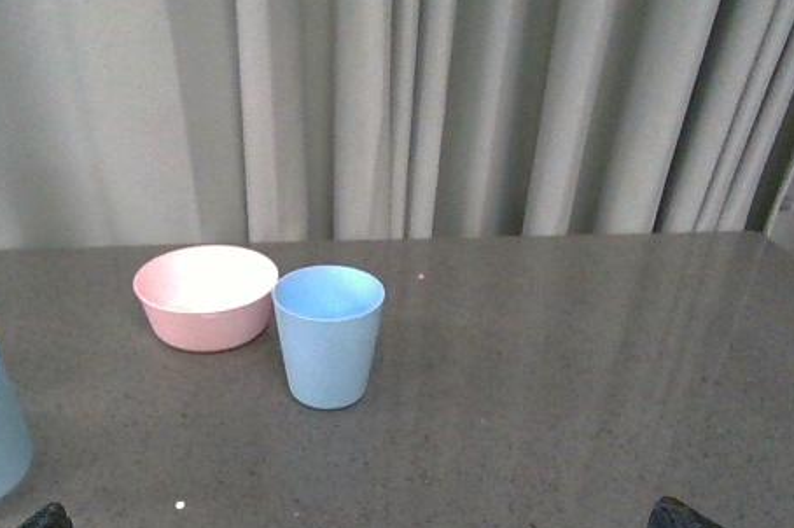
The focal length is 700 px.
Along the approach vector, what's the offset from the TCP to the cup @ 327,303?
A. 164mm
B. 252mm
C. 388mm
C.
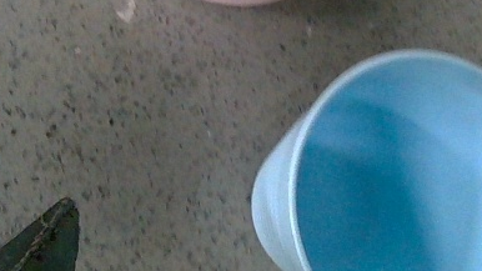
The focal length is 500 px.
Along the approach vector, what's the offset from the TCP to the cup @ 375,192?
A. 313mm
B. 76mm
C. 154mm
B.
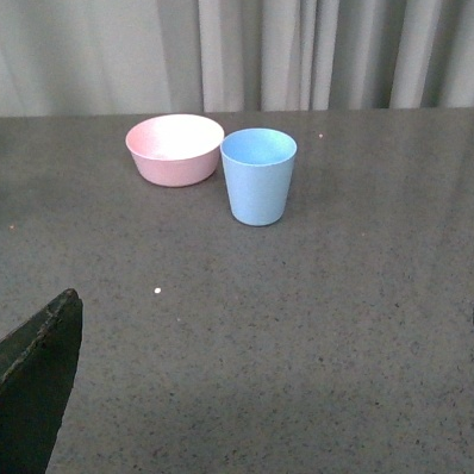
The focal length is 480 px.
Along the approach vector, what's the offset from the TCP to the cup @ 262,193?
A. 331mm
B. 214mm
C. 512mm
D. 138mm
A.
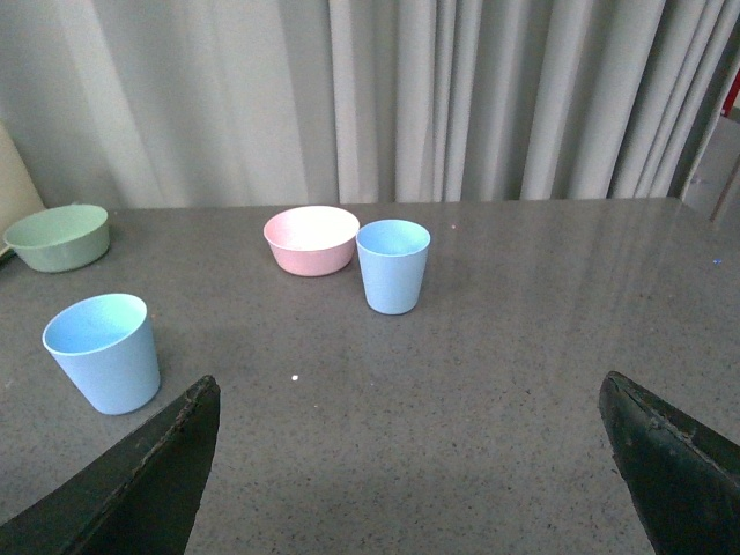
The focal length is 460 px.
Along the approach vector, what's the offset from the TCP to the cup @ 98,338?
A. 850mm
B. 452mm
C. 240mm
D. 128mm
C.
